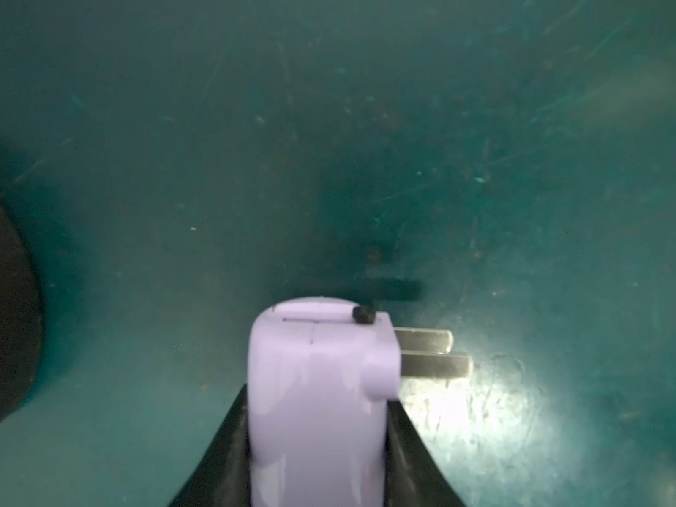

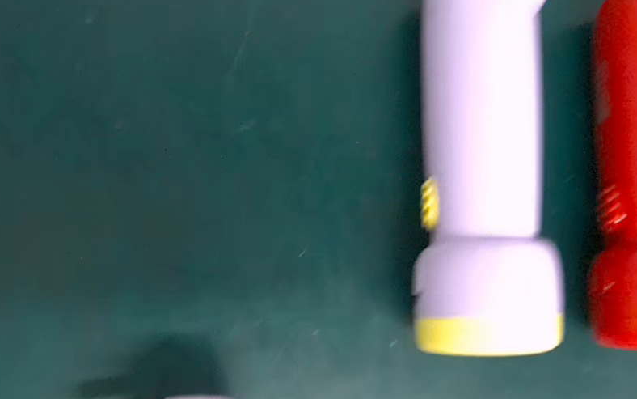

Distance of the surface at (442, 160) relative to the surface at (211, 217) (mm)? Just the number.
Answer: 81
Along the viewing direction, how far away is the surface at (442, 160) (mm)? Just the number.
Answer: 188
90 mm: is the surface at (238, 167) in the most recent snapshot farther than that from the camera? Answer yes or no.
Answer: Yes.
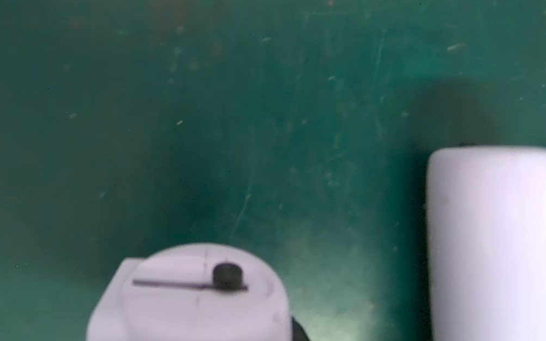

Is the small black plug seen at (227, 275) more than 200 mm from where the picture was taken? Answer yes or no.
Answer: No.
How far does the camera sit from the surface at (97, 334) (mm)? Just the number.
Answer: 68
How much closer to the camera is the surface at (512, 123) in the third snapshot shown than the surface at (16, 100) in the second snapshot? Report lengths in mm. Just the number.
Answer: 24
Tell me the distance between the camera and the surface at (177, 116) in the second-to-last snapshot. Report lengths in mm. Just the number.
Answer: 192
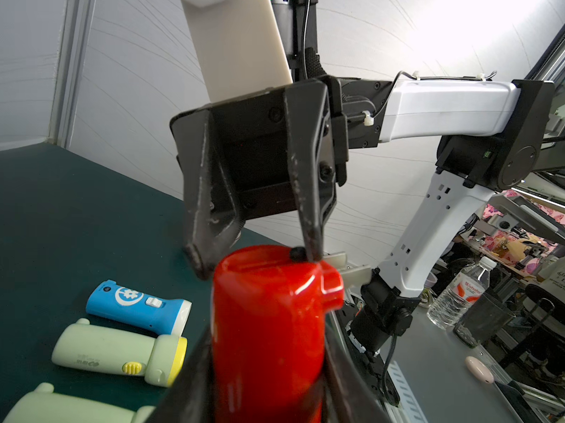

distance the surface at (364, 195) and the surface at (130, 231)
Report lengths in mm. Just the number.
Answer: 572
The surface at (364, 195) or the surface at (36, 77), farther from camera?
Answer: surface at (364, 195)
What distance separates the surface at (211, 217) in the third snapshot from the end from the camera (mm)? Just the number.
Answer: 191
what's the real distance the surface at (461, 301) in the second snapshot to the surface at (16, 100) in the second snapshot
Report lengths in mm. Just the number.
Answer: 157
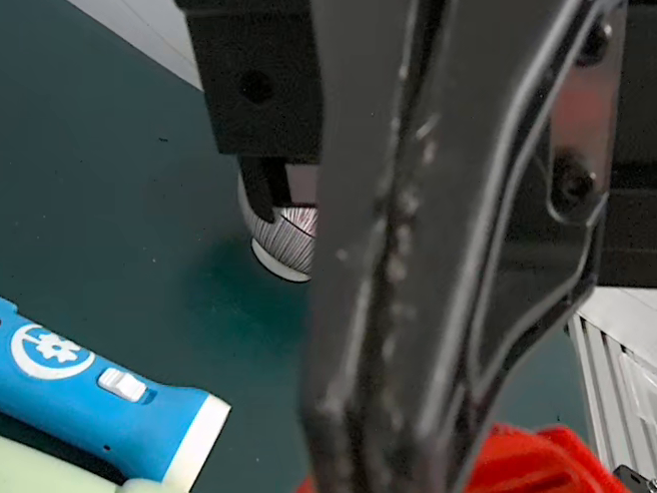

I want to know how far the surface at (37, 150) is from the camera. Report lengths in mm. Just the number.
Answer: 458
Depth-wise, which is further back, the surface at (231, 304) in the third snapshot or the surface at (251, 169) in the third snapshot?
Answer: surface at (251, 169) in the third snapshot
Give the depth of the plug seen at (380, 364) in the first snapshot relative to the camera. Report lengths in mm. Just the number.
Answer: 66
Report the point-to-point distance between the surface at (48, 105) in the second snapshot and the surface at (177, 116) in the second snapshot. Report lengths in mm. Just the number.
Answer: 42
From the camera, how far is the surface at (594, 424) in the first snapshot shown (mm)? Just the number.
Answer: 99
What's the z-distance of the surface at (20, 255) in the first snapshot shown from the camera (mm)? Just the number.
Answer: 90
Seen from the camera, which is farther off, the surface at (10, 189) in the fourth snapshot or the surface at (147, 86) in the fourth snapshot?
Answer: surface at (147, 86) in the fourth snapshot
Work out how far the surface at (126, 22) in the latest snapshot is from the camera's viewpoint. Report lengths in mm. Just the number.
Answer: 658
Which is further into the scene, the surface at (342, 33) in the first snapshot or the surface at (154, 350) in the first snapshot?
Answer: surface at (154, 350) in the first snapshot
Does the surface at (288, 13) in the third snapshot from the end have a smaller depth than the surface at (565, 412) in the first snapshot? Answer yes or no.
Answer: No.
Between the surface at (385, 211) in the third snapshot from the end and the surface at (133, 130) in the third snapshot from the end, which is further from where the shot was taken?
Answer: surface at (385, 211) in the third snapshot from the end
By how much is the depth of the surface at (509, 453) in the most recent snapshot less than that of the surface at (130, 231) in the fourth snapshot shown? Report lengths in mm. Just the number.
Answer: 293
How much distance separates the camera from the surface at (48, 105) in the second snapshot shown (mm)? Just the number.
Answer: 183
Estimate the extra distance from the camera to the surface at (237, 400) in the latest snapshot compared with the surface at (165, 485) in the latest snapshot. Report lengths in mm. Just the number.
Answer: 99
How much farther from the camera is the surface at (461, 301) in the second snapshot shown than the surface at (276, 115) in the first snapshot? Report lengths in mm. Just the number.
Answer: 90
